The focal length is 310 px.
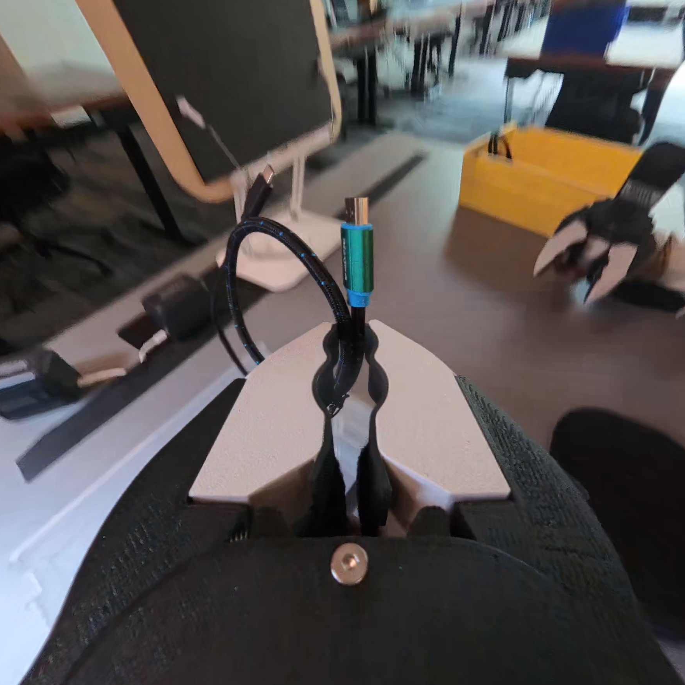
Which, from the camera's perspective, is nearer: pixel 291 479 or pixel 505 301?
pixel 291 479

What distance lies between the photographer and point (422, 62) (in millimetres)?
3592

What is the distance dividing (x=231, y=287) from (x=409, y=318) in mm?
323

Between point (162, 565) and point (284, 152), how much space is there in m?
0.512

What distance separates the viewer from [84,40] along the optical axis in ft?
10.909

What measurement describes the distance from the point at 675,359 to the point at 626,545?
0.282m

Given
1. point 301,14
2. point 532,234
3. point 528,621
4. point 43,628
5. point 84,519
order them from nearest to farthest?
point 528,621 → point 43,628 → point 84,519 → point 301,14 → point 532,234

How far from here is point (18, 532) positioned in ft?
0.977

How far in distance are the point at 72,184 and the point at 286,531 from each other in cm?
351.1

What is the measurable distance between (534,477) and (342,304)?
0.088m

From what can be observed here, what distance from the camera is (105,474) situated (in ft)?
1.085

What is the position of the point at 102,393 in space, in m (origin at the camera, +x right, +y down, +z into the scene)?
(-0.297, 0.064, 0.398)

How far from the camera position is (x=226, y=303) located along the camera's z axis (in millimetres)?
499

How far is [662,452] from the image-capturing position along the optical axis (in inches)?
11.55

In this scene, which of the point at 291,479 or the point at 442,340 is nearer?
the point at 291,479

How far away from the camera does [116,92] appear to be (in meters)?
1.265

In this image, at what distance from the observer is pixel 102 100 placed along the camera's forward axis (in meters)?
1.242

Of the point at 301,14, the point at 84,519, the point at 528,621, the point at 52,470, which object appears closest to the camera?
the point at 528,621

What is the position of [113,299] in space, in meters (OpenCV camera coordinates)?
(-1.151, -0.215, 1.632)

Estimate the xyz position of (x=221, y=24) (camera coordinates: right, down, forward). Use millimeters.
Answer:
(-134, -353, 361)

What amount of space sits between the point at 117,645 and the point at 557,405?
16.66 inches

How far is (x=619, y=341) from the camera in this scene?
41.2 cm
